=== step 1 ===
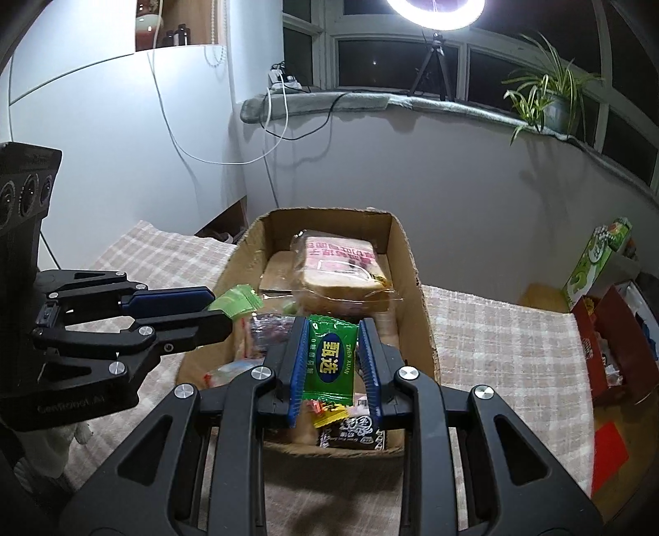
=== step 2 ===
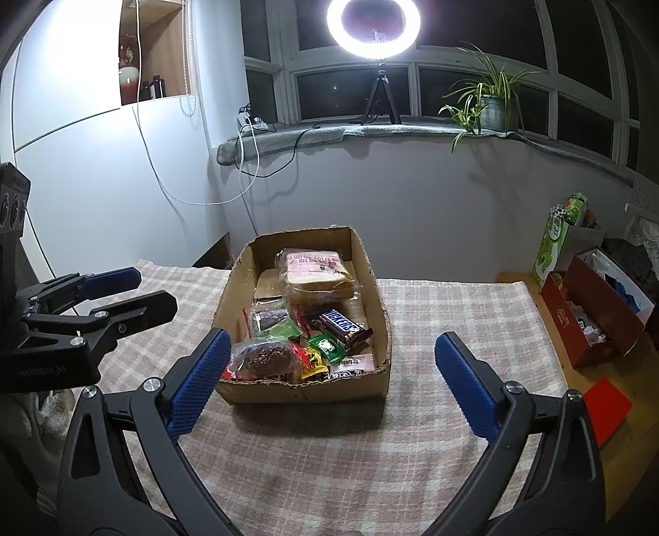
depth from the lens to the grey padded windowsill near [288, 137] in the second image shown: 25.3 inches.
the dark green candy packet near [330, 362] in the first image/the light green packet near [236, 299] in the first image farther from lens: The light green packet.
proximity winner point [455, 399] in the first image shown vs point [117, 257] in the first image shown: Point [455, 399] in the first image shown.
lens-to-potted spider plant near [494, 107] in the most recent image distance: 17.7 inches.
